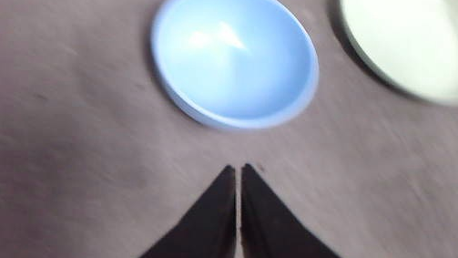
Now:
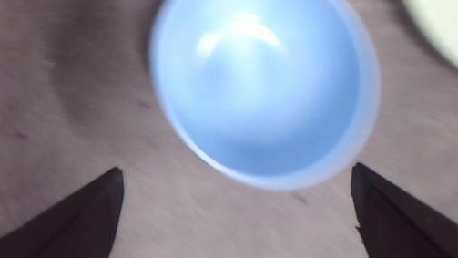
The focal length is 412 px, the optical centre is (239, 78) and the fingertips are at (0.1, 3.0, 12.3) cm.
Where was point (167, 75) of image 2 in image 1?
[162, 52]
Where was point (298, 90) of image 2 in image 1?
[262, 83]
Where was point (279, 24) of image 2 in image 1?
[250, 38]
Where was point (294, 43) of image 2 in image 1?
[260, 51]
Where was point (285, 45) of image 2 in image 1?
[252, 52]
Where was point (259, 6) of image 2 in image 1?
[237, 22]
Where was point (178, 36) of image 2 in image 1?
[174, 27]
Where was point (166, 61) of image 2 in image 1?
[165, 40]
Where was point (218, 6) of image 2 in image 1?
[207, 16]
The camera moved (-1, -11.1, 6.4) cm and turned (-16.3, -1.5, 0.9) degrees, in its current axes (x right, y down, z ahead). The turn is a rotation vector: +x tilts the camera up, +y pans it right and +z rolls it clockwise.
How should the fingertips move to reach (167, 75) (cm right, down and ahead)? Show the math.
Match in image 1: (162, 52)
Lens distortion: small
Without the rotation = (162, 52) rotated by (16.3, 1.5, -0.9) degrees = (167, -70)
Disparity in y = -70 - 75 = -145 px
Pixels from centre = -70 - 78 = -148 px
Depth = (focal length * move down - pixels from centre * move ahead) / disparity = (412 * (-11.1) - (-148) * 6.4) / (-145) = (-4573.2 - (-947.2)) / (-145) = -3626 / (-145) = 25.0 cm
Right of the camera = (x - centre x) * depth / focal length = (167 - 239) * 25.0 / 412 = -4.4 cm
Down from the camera = (y - centre y) * depth / focal length = (75 - 78) * 25.0 / 412 = -0.2 cm
From the fingertips = (right, down, depth) - fingertips = (-4.4, -0.2, 25.0) - (0.1, 3.0, 12.3) = (-4.5, -3.2, 12.7) cm
Would closing now pinch that exact spot? no
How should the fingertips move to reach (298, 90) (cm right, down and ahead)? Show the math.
Match in image 1: (262, 83)
Lens distortion: small
Without the rotation = (262, 83) rotated by (16.3, 1.5, -0.9) degrees = (273, -38)
Disparity in y = -38 - 90 = -128 px
Pixels from centre = -38 - 78 = -116 px
Depth = (focal length * move down - pixels from centre * move ahead) / disparity = (412 * (-11.1) - (-116) * 6.4) / (-128) = (-4573.2 - (-742.4)) / (-128) = -3830.8 / (-128) = 29.9 cm
Right of the camera = (x - centre x) * depth / focal length = (298 - 239) * 29.9 / 412 = 4.3 cm
Down from the camera = (y - centre y) * depth / focal length = (90 - 78) * 29.9 / 412 = 0.9 cm
From the fingertips = (right, down, depth) - fingertips = (4.3, 0.9, 29.9) - (0.1, 3.0, 12.3) = (4.2, -2.1, 17.6) cm
Would closing now pinch that exact spot? no
